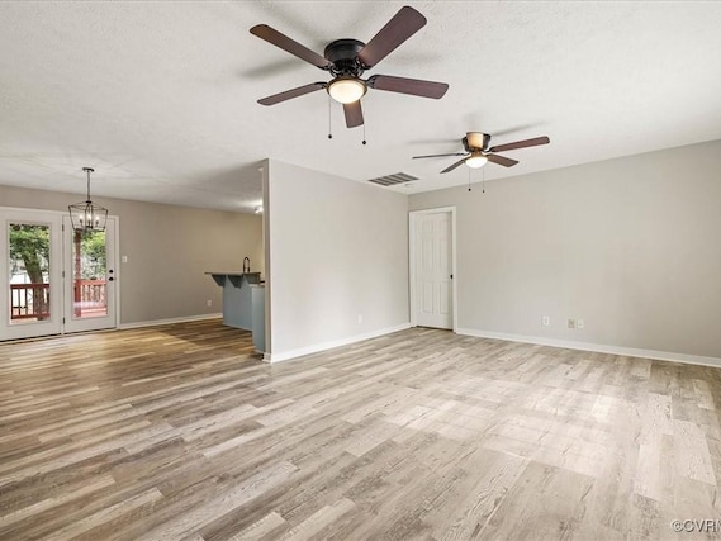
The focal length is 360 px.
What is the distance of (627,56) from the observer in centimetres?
253

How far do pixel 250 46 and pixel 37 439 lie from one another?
10.2ft

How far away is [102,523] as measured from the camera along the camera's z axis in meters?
1.67

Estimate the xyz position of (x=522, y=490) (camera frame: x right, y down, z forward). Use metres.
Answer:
(0.87, 1.19, 2.00)

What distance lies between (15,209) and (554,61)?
7787 mm

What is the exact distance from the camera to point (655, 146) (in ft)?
14.7

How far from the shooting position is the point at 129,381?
3760 millimetres

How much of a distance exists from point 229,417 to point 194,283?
19.8 ft

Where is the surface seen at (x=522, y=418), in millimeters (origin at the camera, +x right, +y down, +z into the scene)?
(1276, 1174, 2920)

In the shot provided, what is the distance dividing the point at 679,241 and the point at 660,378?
175 centimetres

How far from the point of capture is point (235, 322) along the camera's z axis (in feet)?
23.4

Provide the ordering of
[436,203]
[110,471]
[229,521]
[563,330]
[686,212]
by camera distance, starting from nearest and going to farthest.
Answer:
1. [229,521]
2. [110,471]
3. [686,212]
4. [563,330]
5. [436,203]

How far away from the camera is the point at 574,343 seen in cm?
527

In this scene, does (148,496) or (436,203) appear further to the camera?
(436,203)

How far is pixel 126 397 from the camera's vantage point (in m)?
3.31

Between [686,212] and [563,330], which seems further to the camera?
[563,330]

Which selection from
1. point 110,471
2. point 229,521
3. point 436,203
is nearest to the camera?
point 229,521

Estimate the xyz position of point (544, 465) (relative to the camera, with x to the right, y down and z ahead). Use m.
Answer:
(1.11, 1.19, 2.25)

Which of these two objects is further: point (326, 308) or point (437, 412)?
point (326, 308)

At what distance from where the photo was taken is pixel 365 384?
12.1 ft

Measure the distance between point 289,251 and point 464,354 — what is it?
8.99 feet

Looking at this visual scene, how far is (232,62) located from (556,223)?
15.9ft

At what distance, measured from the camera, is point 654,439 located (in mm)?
2595
